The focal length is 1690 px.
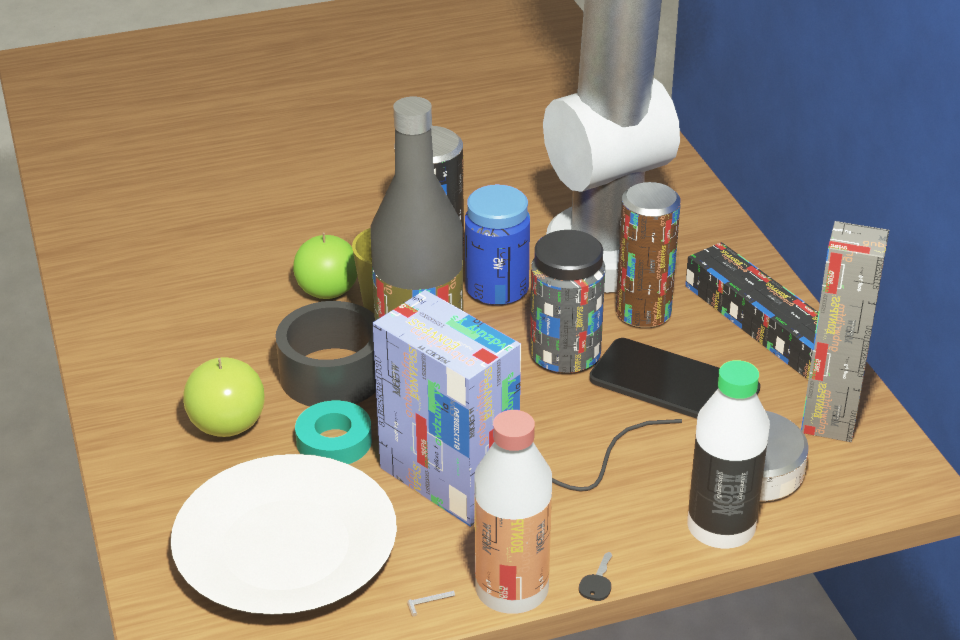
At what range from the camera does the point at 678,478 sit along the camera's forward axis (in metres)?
1.422

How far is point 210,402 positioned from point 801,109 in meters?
0.903

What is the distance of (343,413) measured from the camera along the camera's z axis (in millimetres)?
1460

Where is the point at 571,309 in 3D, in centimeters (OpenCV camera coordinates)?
(8.0, -0.9, 148.1)

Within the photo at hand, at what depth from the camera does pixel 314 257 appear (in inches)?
62.50

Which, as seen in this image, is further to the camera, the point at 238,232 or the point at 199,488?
the point at 238,232

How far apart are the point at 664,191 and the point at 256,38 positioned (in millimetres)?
711

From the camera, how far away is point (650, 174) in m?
1.797

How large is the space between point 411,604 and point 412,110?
1.259 ft

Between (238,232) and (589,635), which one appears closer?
(238,232)

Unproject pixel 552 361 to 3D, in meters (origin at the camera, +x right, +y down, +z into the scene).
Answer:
(0.065, 0.037, 1.520)

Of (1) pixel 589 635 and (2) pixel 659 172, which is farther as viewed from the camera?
(1) pixel 589 635

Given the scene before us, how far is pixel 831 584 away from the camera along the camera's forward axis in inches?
86.17

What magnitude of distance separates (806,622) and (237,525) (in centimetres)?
103.2

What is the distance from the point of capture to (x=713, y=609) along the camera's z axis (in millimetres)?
2188

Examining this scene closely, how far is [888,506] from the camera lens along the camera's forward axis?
1394mm

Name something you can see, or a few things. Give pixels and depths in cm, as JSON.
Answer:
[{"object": "bottle", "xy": [512, 518], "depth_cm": 123.9}, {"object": "phone", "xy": [656, 376], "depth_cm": 151.6}]

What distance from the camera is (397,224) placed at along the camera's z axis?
1358 millimetres
